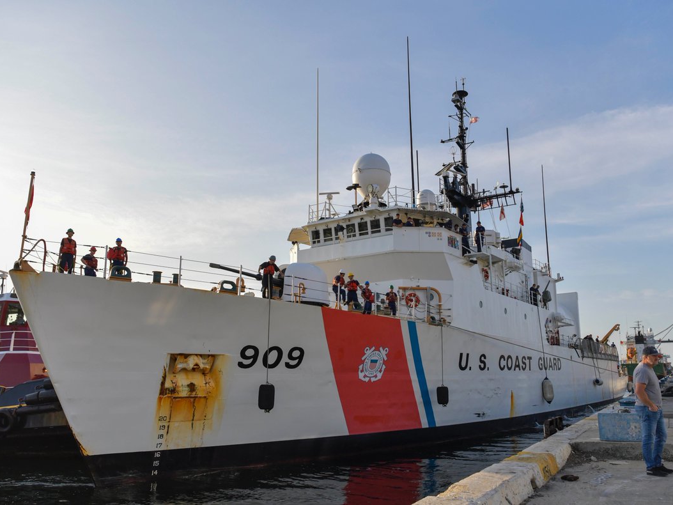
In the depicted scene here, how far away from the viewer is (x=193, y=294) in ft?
27.8

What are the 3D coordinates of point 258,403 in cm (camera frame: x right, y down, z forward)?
(-134, 259, 891)

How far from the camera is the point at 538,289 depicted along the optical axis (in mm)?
21415

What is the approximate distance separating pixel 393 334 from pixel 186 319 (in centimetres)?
483

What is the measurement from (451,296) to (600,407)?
16.4 m

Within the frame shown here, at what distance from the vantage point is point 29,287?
7.41 m

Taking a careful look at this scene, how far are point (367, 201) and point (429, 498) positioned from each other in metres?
12.6

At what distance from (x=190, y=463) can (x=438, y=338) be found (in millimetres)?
6657

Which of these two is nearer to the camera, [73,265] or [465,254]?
[73,265]

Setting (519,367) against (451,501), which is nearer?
(451,501)

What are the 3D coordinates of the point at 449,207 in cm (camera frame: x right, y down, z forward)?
(368, -146, 1699)

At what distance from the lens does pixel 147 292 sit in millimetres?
8134

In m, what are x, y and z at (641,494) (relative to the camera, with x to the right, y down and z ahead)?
(2.64, 2.09, 4.55)

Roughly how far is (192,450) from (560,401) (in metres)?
16.1

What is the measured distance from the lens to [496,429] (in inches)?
581

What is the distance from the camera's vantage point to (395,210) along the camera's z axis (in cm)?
1484

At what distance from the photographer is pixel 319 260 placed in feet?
50.1

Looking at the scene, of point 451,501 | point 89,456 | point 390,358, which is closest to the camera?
point 451,501

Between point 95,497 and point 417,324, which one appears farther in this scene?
point 417,324

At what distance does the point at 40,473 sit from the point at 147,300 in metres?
4.82

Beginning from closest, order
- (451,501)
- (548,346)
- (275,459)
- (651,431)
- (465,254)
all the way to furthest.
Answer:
(451,501), (651,431), (275,459), (465,254), (548,346)

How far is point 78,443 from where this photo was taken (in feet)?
24.7

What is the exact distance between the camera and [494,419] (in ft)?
47.8
